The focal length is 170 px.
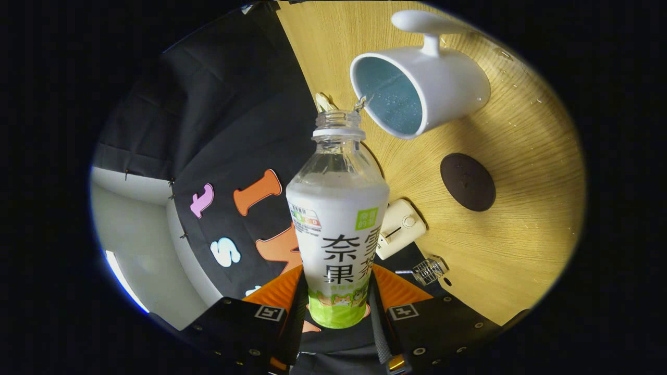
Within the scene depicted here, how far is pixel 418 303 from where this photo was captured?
70mm

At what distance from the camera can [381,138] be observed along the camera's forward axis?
0.396 meters

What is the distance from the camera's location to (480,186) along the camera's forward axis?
164mm

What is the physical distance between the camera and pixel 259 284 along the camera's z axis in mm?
757

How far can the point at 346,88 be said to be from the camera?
1.148ft

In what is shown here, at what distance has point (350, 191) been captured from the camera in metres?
0.078

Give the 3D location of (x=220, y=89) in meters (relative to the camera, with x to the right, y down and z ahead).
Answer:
(-0.817, -0.835, 0.742)

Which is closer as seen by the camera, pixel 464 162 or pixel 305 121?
pixel 464 162

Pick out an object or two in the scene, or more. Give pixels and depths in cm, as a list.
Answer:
- bottle [337,219]: 7.9 cm

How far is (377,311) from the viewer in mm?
75

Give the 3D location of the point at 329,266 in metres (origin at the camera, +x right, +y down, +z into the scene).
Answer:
(-0.005, 0.049, 0.093)

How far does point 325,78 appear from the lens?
1.320ft

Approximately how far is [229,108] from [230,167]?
1.923 ft

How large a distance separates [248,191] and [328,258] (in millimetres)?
881

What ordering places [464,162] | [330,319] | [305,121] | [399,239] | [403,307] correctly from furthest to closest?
[305,121] → [399,239] → [464,162] → [330,319] → [403,307]

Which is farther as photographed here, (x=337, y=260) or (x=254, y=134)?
(x=254, y=134)

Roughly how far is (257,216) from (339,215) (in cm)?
83.5

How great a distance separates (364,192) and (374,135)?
0.393 metres
